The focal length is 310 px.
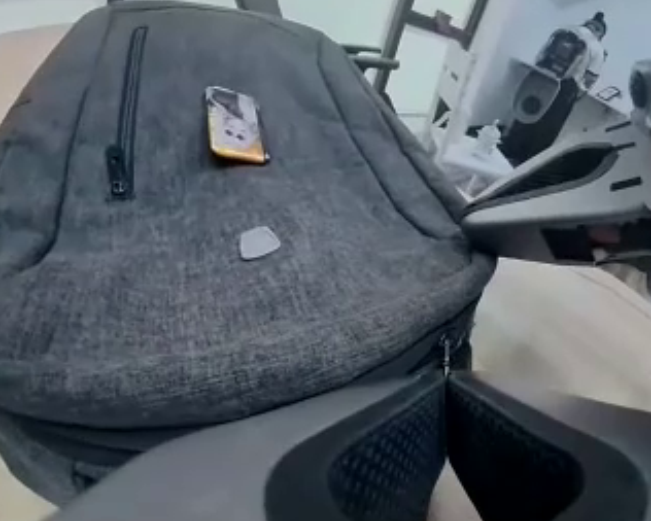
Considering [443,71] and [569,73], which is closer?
[443,71]

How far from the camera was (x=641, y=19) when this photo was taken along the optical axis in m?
1.24

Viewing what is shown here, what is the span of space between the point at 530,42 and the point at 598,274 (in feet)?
10.31

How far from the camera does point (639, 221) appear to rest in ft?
0.25

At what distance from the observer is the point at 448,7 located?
5.736 feet

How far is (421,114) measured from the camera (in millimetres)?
2454

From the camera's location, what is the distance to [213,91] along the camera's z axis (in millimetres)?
220

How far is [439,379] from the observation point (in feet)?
0.32

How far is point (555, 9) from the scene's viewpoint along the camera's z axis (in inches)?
71.60

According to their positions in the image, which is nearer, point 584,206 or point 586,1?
point 584,206

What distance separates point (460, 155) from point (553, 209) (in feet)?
4.00

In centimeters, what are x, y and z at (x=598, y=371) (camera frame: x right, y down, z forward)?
(18.1, 8.7, 15.7)

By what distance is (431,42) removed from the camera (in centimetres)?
193.1

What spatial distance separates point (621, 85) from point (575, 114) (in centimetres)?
51.4

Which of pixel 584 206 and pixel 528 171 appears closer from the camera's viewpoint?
pixel 584 206

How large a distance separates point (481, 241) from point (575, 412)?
0.11 m

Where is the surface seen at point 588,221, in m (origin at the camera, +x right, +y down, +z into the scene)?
(0.098, -0.013, 0.089)

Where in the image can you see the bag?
(184, 252)
